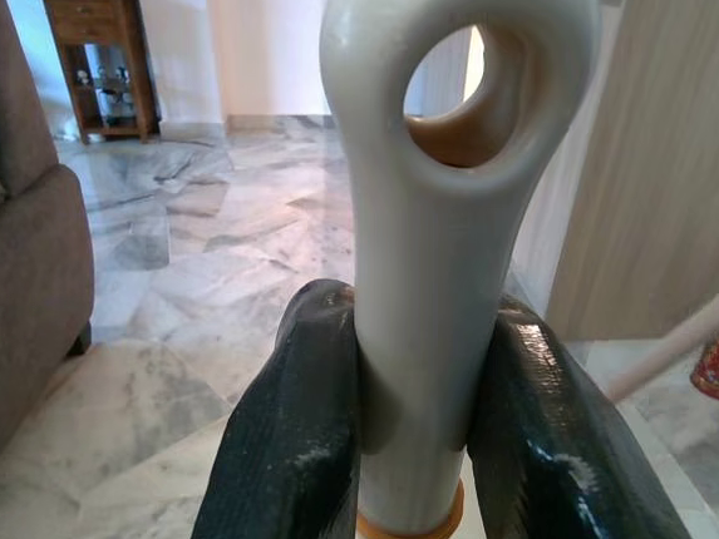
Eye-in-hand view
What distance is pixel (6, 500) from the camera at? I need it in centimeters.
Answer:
87.1 cm.
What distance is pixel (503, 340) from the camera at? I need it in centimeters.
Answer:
7.6 cm.
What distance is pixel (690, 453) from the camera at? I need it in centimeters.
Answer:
96.2 cm.
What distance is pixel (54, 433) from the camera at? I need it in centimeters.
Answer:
97.7 cm.
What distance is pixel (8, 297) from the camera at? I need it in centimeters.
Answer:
83.0 cm.
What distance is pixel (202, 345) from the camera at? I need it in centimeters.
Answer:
120.4 cm.
